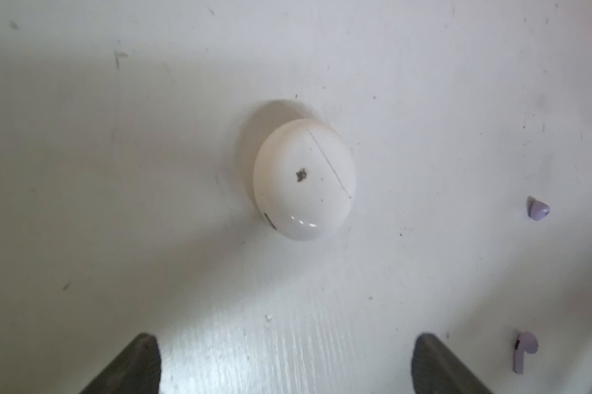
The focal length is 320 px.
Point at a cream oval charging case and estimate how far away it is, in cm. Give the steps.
Location: (303, 163)
Opposite edges: (304, 119), (304, 239)
Span in pixels = 239 - 119 = 120 px
Actual span ≈ 4.7 cm
Depth = focal length × actual span / span in pixels = 320 × 4.7 / 120 = 12.5 cm
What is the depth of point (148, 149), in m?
0.114
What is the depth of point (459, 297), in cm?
21.9
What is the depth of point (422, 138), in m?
0.205
